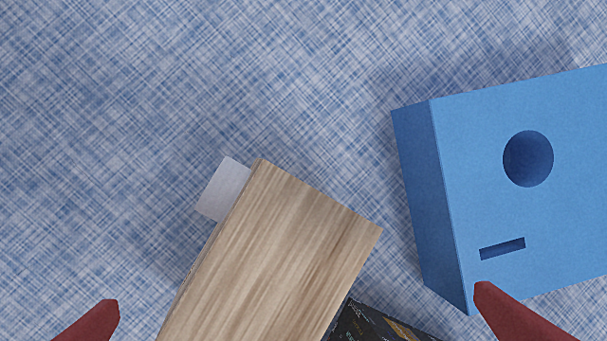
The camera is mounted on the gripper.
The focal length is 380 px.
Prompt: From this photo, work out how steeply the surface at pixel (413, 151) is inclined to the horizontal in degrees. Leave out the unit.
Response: 90

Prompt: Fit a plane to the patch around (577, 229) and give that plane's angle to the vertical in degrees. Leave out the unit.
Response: 90

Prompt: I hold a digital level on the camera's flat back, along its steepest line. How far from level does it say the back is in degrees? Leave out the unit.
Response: 10

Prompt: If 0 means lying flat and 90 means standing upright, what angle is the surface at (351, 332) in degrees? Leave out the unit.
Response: 90

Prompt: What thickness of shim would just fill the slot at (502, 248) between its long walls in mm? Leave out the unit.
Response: 5

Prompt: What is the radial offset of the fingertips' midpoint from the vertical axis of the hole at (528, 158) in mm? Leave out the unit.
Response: 113

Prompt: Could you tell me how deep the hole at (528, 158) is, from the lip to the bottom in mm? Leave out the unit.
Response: 27

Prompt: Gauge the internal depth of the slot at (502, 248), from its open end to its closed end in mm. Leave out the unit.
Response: 8

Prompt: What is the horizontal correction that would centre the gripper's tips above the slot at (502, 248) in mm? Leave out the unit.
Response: 94

